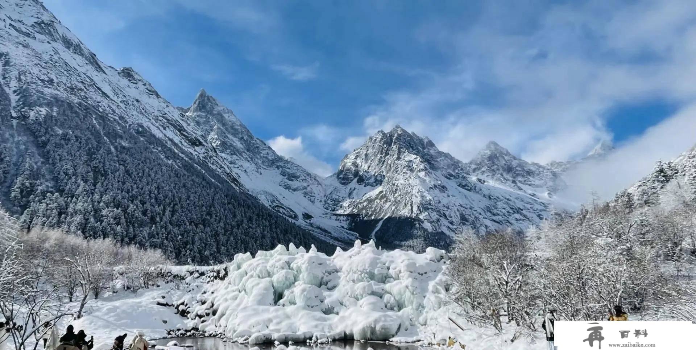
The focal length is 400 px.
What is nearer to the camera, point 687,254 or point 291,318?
point 291,318

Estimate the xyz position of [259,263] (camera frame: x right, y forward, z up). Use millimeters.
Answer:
(-10131, 45062, -10069)

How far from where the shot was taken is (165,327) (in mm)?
43094

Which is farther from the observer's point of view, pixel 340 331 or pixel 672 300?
pixel 340 331

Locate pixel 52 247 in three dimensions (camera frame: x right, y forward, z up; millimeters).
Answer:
(-52586, 70500, -12977)

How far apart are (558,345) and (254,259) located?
136 ft

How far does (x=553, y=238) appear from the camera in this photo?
57.2m

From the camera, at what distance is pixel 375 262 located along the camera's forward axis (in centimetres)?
4275

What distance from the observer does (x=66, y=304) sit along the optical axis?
4281 centimetres

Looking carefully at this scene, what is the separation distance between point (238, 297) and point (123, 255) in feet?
160

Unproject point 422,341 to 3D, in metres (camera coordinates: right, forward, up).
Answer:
(6.41, 33.88, -14.27)

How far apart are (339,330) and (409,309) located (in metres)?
7.09

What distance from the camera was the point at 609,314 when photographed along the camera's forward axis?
2327cm

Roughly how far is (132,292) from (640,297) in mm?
52226

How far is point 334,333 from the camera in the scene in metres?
35.8

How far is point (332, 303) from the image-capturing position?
39688 mm

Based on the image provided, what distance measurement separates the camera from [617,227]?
137 feet

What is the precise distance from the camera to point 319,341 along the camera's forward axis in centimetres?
3441

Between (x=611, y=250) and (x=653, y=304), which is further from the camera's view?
(x=611, y=250)

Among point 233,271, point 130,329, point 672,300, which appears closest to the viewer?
point 672,300

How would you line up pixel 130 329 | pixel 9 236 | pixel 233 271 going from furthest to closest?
1. pixel 233 271
2. pixel 130 329
3. pixel 9 236

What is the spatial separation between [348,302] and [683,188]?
189ft

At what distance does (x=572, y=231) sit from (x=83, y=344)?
2032 inches
